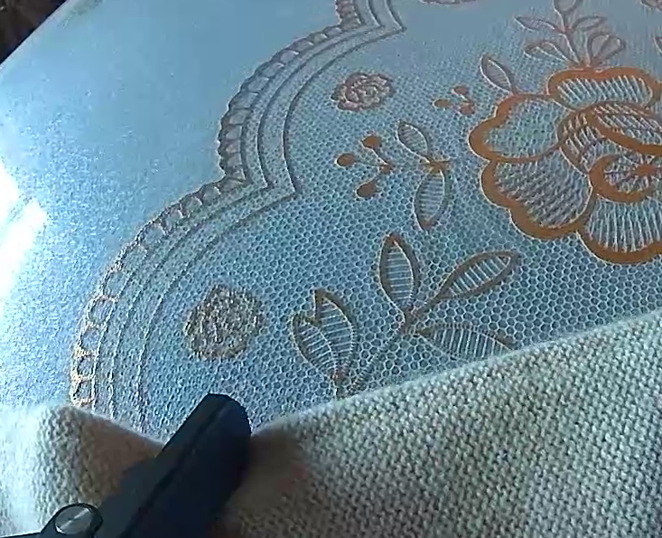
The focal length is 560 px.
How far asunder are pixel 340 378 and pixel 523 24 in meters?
0.15

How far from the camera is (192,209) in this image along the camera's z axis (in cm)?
15.8

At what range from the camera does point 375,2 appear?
0.678 feet

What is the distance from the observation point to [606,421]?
0.09 metres

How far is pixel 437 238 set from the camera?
0.13 metres

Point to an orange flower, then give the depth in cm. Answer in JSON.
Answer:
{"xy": [615, 158], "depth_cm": 13.8}

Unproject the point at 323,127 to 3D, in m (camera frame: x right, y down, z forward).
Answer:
(-0.003, -0.043, 0.166)

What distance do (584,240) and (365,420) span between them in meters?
0.07

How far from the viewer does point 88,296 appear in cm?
14.8

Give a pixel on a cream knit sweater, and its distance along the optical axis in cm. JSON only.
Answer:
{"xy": [481, 528], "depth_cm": 9.2}

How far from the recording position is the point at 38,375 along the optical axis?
137mm

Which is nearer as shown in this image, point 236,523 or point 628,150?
point 236,523

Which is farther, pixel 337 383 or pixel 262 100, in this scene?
pixel 262 100

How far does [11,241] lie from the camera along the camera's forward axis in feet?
0.56

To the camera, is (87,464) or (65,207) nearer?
(87,464)

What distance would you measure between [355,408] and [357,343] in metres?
0.02

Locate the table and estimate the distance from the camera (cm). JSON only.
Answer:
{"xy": [390, 33], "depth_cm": 19.1}

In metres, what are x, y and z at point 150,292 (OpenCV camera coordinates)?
(-0.049, 0.007, 0.144)

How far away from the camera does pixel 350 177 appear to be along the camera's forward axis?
0.15m

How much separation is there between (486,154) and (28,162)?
173mm
